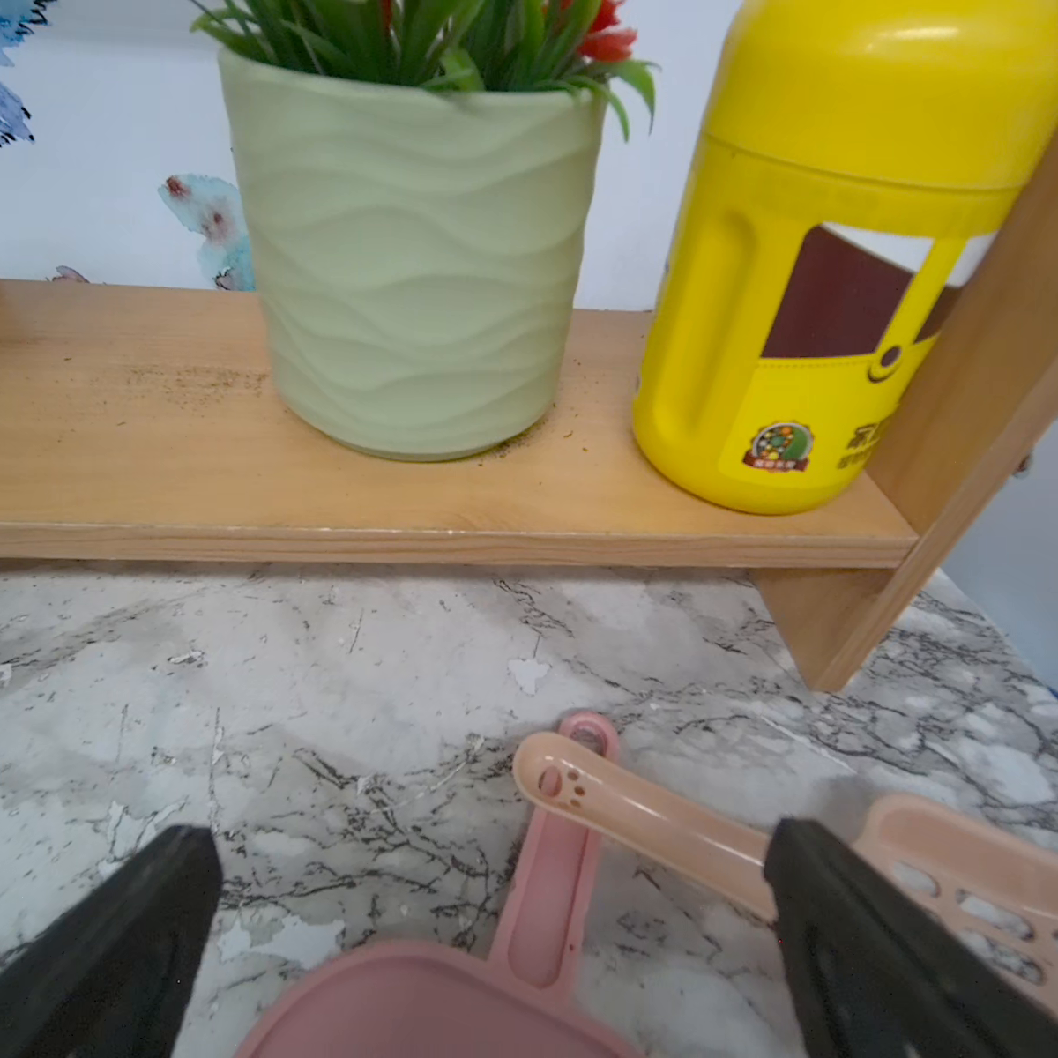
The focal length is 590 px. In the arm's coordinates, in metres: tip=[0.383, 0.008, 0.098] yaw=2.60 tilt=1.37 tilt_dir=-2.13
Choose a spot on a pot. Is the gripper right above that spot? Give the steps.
Pot: pixel (414, 275)
Where the gripper would land: (450, 1024)
Gap right in the image ≈ -0.021 m
Gap up in the image ≈ 0.108 m
Image right, in the arm's axes = (cos(yaw), sin(yaw)) = (cos(2.60), sin(2.60)) = (-0.857, 0.516)
Image up, in the arm's axes = (-sin(yaw), cos(yaw)) = (-0.516, -0.857)
Move = gap right * image right + gap up * image up = -0.021 * (-0.857, 0.516) + 0.108 * (-0.516, -0.857) = (-0.038, -0.103) m
New position = tip + move = (0.383, 0.008) + (-0.038, -0.103) = (0.345, -0.095) m
Length of the move = sqrt((-0.038)^2 + (-0.103)^2) = 0.110 m
Lined up (within 0.02 m)? 0.110 >= 0.02, so no
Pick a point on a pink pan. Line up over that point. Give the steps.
Pink pan: pixel (432, 997)
Where the gripper would land: (450, 1024)
Gap right in the image ≈ -0.004 m
Gap up in the image ≈ 0.005 m
Image right, in the arm's axes = (cos(yaw), sin(yaw)) = (cos(2.60), sin(2.60)) = (-0.857, 0.516)
Image up, in the arm's axes = (-sin(yaw), cos(yaw)) = (-0.516, -0.857)
Move = gap right * image right + gap up * image up = -0.004 * (-0.857, 0.516) + 0.005 * (-0.516, -0.857) = (0.001, -0.006) m
New position = tip + move = (0.383, 0.008) + (0.001, -0.006) = (0.384, 0.002) m
Length of the move = sqrt(0.001^2 + (-0.006)^2) = 0.006 m
Lined up before moving (within 0.02 m)? 0.006 < 0.02, so yes
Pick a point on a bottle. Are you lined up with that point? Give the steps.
Bottle: pixel (817, 320)
Where the gripper would land: (450, 1024)
Gap right in the image ≈ 0.077 m
Gap up in the image ≈ 0.098 m
Image right, in the arm's axes = (cos(yaw), sin(yaw)) = (cos(2.60), sin(2.60)) = (-0.857, 0.516)
Image up, in the arm's axes = (-sin(yaw), cos(yaw)) = (-0.516, -0.857)
Move = gap right * image right + gap up * image up = 0.077 * (-0.857, 0.516) + 0.098 * (-0.516, -0.857) = (-0.117, -0.044) m
New position = tip + move = (0.383, 0.008) + (-0.117, -0.044) = (0.266, -0.036) m
Length of the move = sqrt((-0.117)^2 + (-0.044)^2) = 0.125 m
Lined up (within 0.02 m)? 0.125 >= 0.02, so no
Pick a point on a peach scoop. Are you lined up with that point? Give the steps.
Peach scoop: pixel (996, 881)
Where the gripper would land: (450, 1024)
Gap right in the image ≈ 0.154 m
Gap up in the image ≈ 0.032 m
Image right, in the arm's axes = (cos(yaw), sin(yaw)) = (cos(2.60), sin(2.60)) = (-0.857, 0.516)
Image up, in the arm's axes = (-sin(yaw), cos(yaw)) = (-0.516, -0.857)
Move = gap right * image right + gap up * image up = 0.154 * (-0.857, 0.516) + 0.032 * (-0.516, -0.857) = (-0.148, 0.052) m
New position = tip + move = (0.383, 0.008) + (-0.148, 0.052) = (0.235, 0.060) m
Length of the move = sqrt((-0.148)^2 + 0.052^2) = 0.157 m
Lined up (within 0.02 m)? 0.157 >= 0.02, so no
